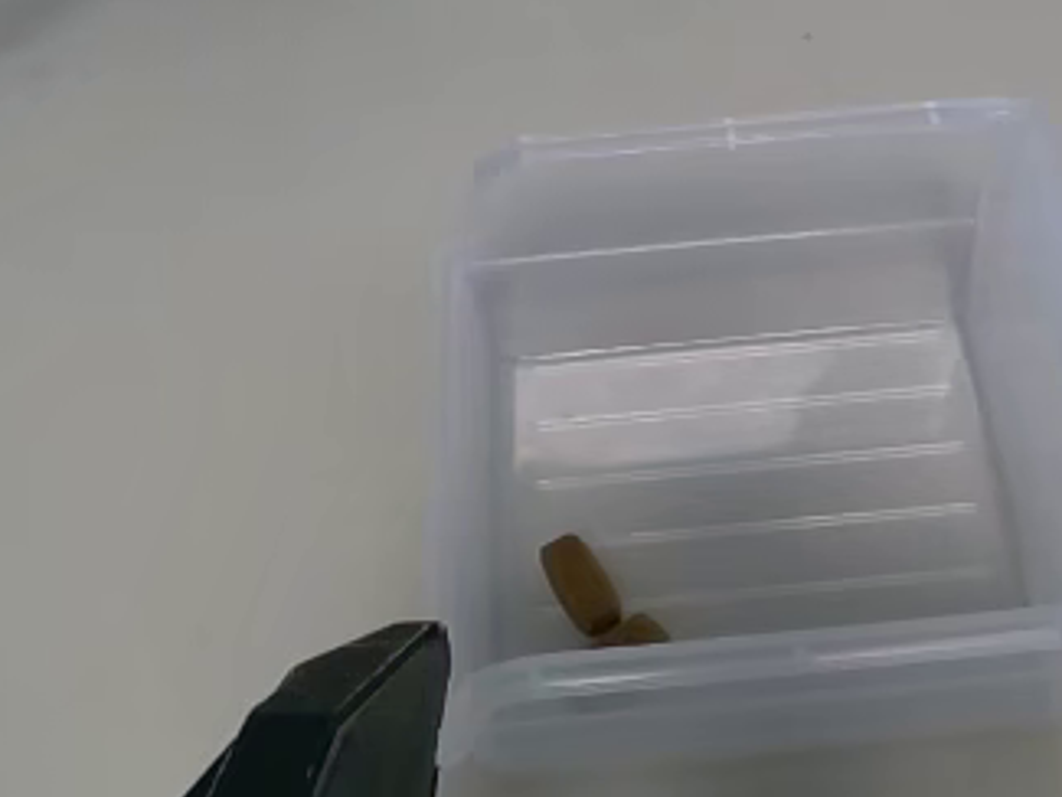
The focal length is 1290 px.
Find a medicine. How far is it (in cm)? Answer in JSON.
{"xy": [580, 579], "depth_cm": 21.6}
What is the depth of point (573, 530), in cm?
23.0
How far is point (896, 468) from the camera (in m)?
0.236
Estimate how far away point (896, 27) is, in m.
0.305
